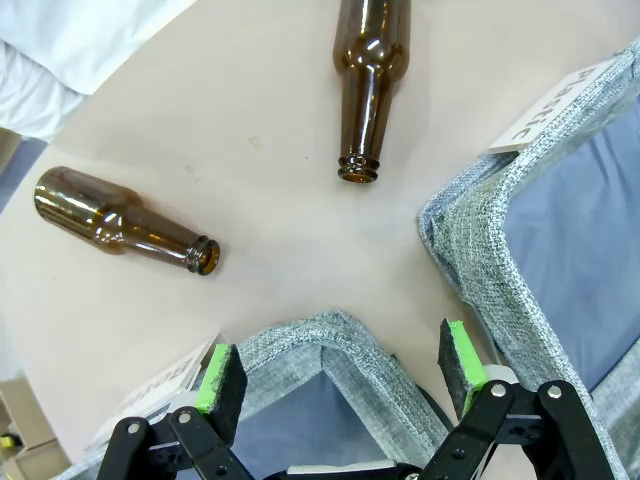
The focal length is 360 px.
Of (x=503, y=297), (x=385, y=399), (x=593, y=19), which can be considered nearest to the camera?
(x=503, y=297)

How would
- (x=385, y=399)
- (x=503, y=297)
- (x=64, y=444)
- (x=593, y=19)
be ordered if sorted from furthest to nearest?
(x=64, y=444) > (x=593, y=19) > (x=385, y=399) > (x=503, y=297)

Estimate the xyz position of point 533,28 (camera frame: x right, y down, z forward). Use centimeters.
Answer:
(19.0, -19.4, 24.1)

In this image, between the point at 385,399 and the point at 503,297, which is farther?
the point at 385,399

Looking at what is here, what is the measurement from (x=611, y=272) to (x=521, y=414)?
20.9cm

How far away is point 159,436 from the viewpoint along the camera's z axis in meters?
0.09

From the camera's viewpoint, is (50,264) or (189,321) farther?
(50,264)

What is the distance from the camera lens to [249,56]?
0.28 meters

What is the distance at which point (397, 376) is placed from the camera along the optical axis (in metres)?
0.18

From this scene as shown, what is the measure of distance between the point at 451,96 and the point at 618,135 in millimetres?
154

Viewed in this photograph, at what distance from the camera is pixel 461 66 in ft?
0.82

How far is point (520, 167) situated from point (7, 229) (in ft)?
1.66

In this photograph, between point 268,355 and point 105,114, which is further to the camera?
point 105,114

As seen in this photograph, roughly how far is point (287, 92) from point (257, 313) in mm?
175

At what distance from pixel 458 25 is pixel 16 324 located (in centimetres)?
55.6

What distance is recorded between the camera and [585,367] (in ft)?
0.69

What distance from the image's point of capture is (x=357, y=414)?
242 mm

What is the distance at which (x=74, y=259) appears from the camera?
0.982 feet

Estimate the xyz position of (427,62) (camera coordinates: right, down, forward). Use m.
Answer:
(0.086, -0.147, 0.256)

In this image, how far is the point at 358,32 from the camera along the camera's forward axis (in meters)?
0.22

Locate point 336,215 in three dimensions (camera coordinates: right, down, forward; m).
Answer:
(0.012, -0.022, 0.260)

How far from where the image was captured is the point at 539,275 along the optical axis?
8.79 inches

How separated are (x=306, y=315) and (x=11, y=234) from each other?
1.221 ft
